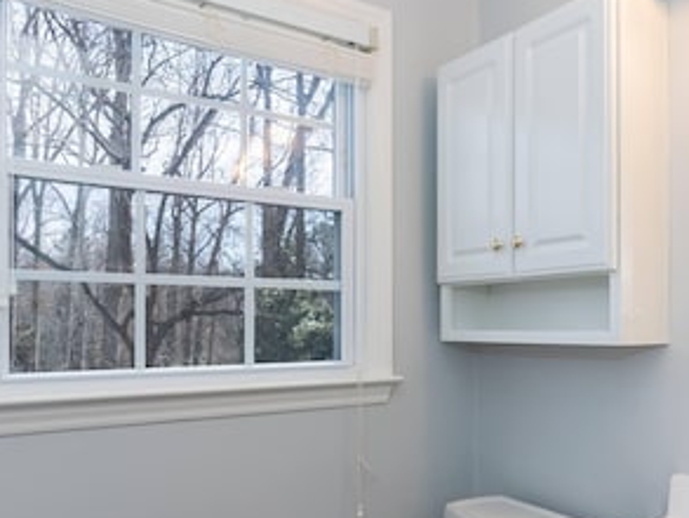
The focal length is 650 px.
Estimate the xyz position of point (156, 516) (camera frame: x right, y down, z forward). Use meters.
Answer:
(-0.42, 0.60, 1.49)

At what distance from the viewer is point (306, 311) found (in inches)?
70.3

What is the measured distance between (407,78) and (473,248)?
56 centimetres

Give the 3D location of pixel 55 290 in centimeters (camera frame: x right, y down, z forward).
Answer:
(-62, 8, 151)

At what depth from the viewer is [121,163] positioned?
160 cm

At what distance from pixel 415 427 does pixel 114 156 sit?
1.05m

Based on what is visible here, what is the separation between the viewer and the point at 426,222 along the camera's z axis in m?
1.93

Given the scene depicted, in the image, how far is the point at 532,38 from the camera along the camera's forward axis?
1.58 meters

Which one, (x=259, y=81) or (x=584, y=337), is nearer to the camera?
(x=584, y=337)

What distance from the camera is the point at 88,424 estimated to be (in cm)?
145

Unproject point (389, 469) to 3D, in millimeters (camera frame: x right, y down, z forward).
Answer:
(133, 603, 1785)

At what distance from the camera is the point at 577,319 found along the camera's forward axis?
1.61 m

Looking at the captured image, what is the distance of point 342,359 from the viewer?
5.93 ft

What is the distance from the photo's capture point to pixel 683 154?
1405 mm

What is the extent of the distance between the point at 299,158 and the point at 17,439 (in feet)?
3.10

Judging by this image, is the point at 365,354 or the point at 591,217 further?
the point at 365,354

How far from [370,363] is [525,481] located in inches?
22.3

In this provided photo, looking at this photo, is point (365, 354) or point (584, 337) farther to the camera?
point (365, 354)

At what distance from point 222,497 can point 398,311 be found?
2.26 feet

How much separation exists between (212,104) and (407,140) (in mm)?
547

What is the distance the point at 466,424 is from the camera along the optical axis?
1944 mm
